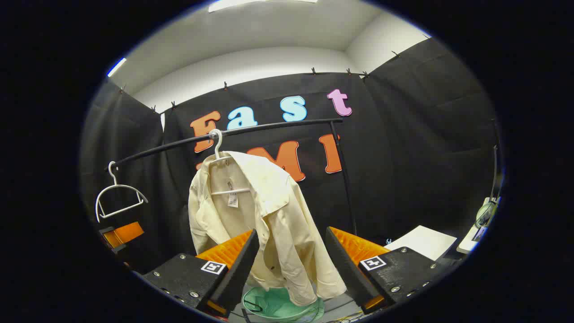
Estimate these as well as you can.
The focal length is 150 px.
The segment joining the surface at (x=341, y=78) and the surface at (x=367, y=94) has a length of 30.6 cm.
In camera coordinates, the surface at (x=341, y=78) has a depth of 109.5 cm.
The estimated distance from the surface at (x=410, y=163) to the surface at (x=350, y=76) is 112.3 cm.
